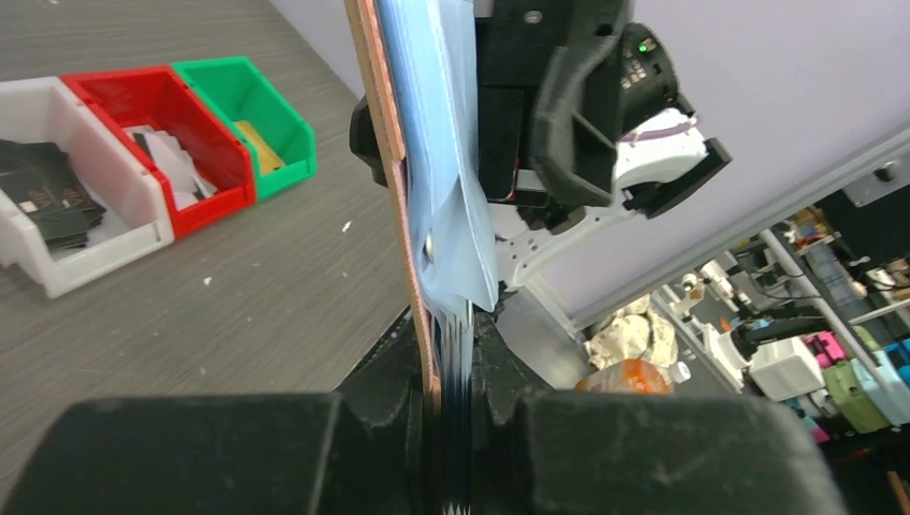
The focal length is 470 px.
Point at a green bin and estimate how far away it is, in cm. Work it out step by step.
Location: (232, 86)
Edges: (216, 59), (296, 182)
Apparent size = sqrt((296 - 216)^2 + (182 - 59)^2) = 147 px
True size ≈ 18.5 cm
Distance from the camera = focal length * true size / apparent size = 470 * 18.5 / 147 = 59.1 cm
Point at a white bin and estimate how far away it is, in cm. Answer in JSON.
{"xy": [45, 115], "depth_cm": 45.6}
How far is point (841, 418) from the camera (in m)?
3.716
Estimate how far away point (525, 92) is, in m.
0.200
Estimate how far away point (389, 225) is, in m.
0.778
